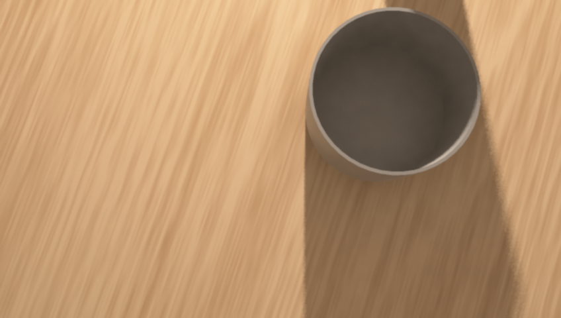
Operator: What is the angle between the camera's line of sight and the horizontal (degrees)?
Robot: 83°
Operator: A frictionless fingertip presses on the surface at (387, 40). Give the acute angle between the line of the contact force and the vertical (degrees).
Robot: 88°
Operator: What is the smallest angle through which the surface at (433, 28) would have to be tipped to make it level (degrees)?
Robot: 90°
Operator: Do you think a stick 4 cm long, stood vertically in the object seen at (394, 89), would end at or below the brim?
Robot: yes
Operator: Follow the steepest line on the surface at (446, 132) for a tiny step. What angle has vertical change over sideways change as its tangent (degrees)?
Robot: 88°
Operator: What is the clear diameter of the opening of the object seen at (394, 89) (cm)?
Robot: 10 cm
